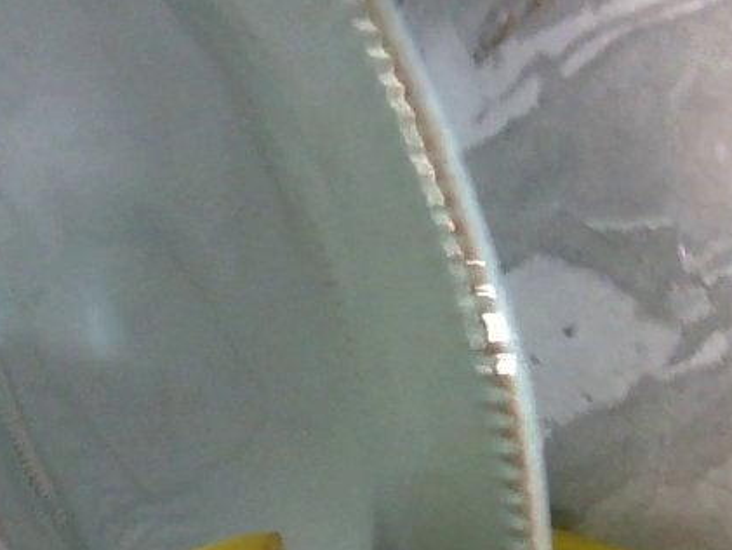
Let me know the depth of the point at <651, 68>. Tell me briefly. Approximately 6.5 cm.
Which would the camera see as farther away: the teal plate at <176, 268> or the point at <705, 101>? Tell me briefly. The teal plate at <176, 268> is the farther one.
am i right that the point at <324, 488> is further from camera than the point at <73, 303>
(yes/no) no
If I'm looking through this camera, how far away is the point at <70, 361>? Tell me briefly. That's 17.4 cm.
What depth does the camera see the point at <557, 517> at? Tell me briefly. The point at <557, 517> sits about 8.8 cm away.
